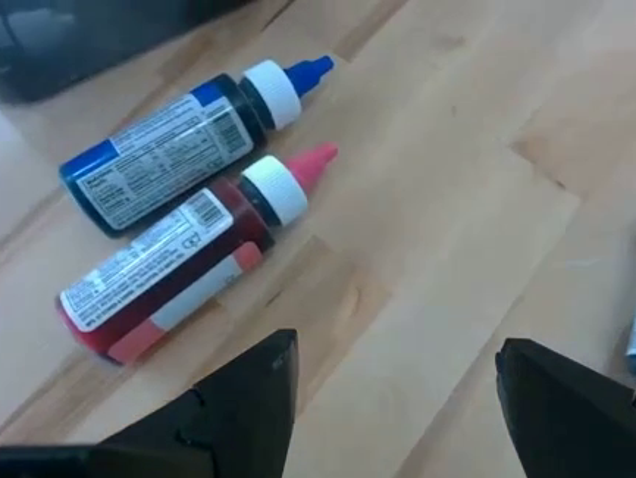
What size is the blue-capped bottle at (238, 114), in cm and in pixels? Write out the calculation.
Real size ≈ 12.0 cm
Edges: (80, 206), (331, 61)
Apparent size = √((331 − 80)² + (206 − 61)²) = 290 px
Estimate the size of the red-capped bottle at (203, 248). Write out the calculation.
Real size ≈ 12.1 cm
Edges: (79, 340), (337, 150)
Apparent size = √((337 − 79)² + (340 − 150)²) = 320 px
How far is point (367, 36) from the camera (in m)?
0.239
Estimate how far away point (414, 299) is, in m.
0.205
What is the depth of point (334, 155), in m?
0.203
